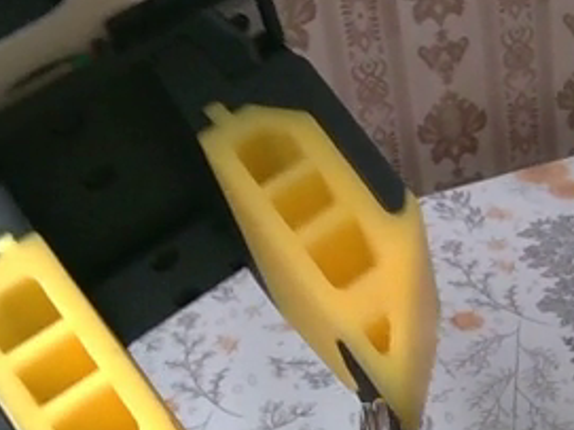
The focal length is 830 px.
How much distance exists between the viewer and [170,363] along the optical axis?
0.568 m

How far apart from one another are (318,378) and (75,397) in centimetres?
39.7

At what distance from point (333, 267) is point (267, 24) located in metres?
0.065

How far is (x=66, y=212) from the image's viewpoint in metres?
0.172

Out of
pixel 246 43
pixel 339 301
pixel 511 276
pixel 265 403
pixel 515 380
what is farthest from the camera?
pixel 511 276

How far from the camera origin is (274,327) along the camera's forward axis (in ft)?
1.900

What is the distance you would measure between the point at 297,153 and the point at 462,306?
1.393 feet

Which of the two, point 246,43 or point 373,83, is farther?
point 373,83

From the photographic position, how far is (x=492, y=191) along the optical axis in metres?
0.684

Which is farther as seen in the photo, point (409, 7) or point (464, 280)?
point (409, 7)

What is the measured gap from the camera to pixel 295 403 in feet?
1.660

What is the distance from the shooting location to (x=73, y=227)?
175mm

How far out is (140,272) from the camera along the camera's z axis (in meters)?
0.188

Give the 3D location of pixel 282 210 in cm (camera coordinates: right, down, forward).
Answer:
(0.0, -0.1, 14.7)

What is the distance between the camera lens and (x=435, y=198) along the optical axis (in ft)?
2.273

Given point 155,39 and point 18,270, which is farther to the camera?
point 155,39

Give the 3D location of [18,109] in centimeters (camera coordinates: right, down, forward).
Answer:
(-5.0, -2.0, 16.0)

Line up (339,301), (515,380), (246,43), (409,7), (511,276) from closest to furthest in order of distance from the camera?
(339,301) → (246,43) → (515,380) → (511,276) → (409,7)

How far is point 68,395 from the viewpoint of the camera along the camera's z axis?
0.135 m

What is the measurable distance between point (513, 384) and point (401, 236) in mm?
368

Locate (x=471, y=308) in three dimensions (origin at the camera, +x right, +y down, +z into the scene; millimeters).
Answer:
(125, 63, 551)

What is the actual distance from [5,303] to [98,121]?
4.0 cm

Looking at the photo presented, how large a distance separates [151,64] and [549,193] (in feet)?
1.822
